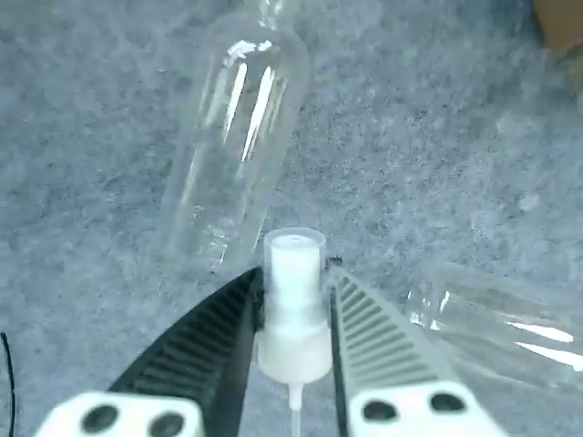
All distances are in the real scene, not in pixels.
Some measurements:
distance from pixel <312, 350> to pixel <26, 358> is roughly 18.7 centimeters
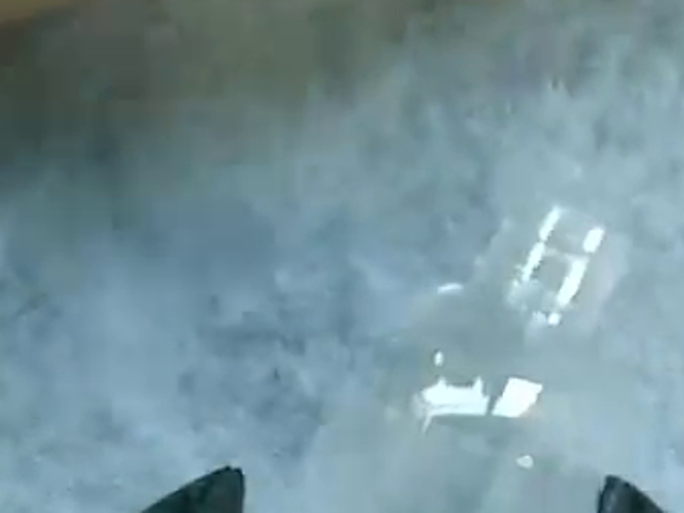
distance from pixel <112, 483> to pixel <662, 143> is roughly 10.7 centimeters
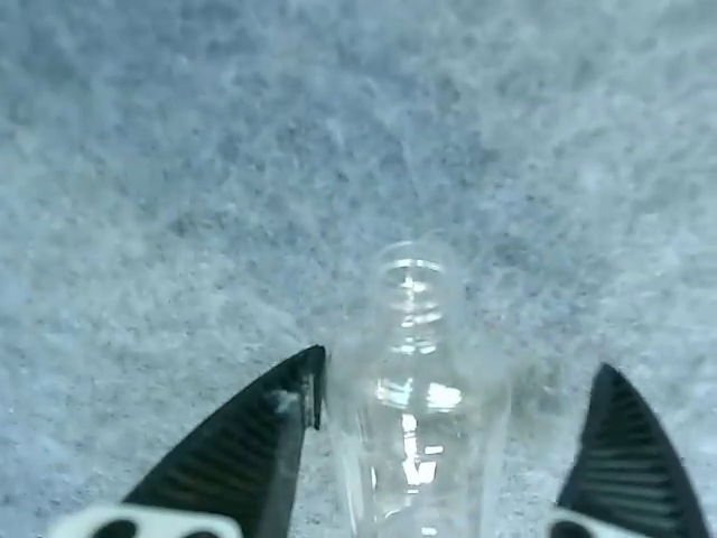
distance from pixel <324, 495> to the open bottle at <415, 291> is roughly 9.1 centimeters
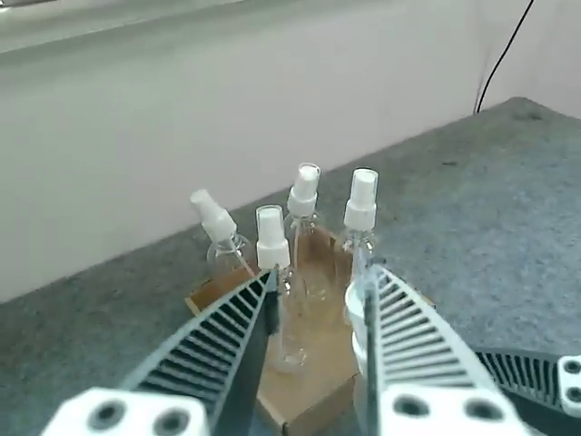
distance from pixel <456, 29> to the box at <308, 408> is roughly 52.8 centimeters
